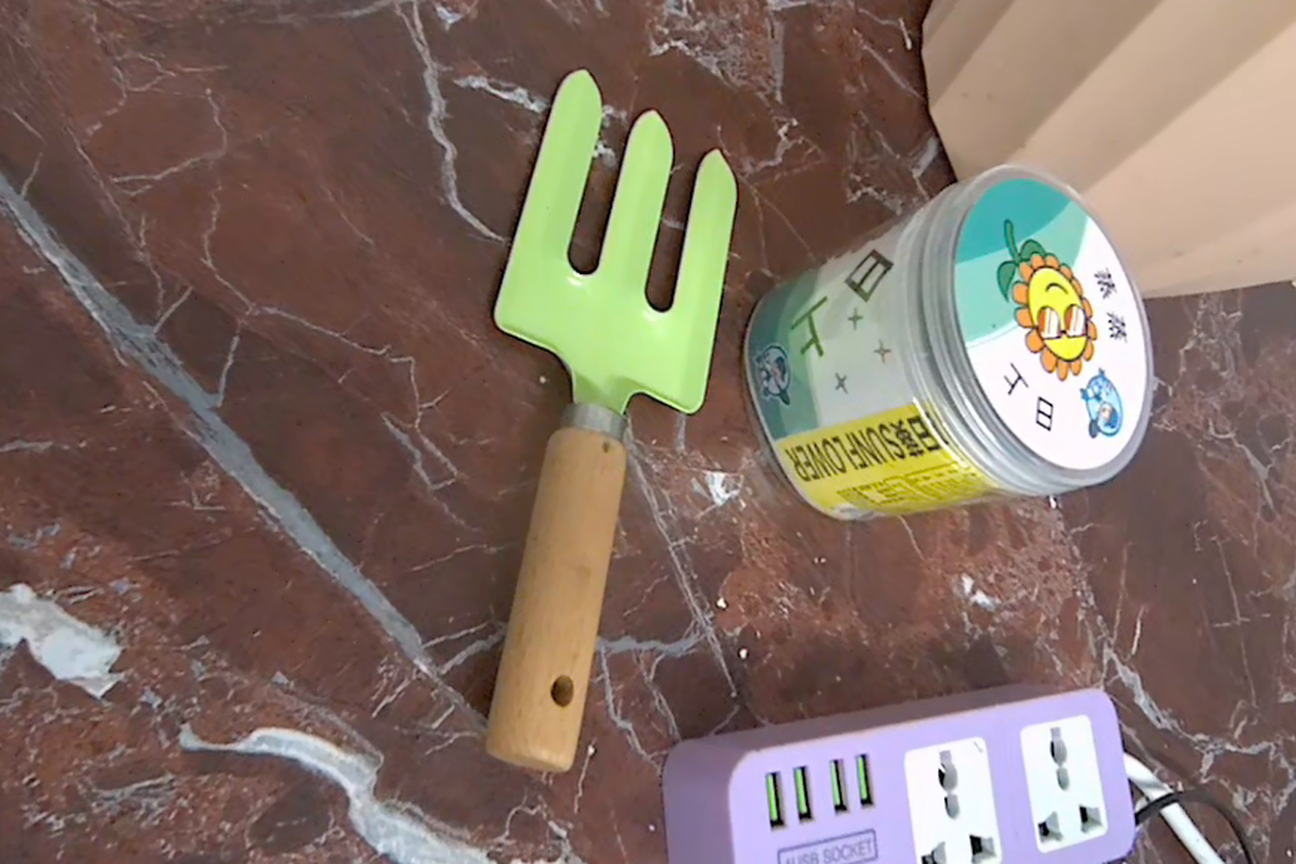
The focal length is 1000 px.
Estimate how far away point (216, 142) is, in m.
0.256
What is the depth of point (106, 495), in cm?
22.7
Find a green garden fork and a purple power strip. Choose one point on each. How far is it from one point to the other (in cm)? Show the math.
Green garden fork: at (632, 350), depth ~ 29.6 cm
Purple power strip: at (851, 828), depth ~ 26.9 cm
Gap across the image ~ 13.4 cm
Depth gap = 29.6 - 26.9 = 2.7 cm
Straight-line distance = sqrt(gap across the image**2 + depth gap**2) = sqrt(13.4**2 + 2.7**2) = 13.7 cm
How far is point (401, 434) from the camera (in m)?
0.263
